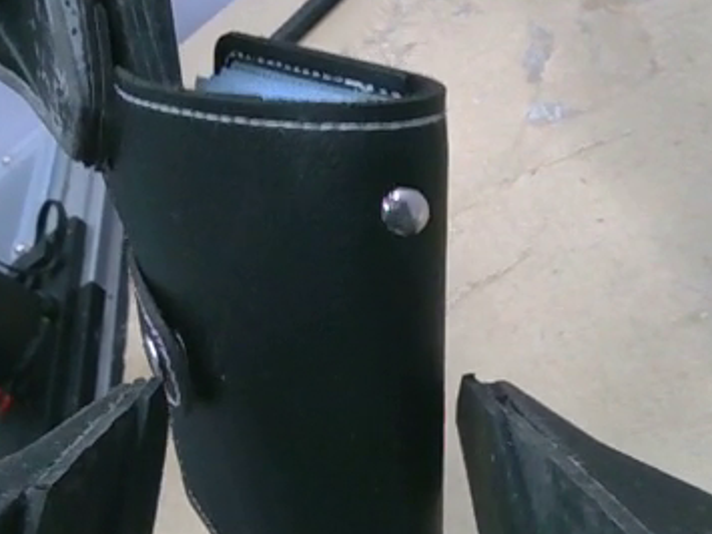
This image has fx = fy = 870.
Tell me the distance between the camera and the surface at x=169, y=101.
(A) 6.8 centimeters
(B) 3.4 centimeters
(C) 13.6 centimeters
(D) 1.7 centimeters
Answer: C
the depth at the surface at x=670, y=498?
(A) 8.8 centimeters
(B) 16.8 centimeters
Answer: A
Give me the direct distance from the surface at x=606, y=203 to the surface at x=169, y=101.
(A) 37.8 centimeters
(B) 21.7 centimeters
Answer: B
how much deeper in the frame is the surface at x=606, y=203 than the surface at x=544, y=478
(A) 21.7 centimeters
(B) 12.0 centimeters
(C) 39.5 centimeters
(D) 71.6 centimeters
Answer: A
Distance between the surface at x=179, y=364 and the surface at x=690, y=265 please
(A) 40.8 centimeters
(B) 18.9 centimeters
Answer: B
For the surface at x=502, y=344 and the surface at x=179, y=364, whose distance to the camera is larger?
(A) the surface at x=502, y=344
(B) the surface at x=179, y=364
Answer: A
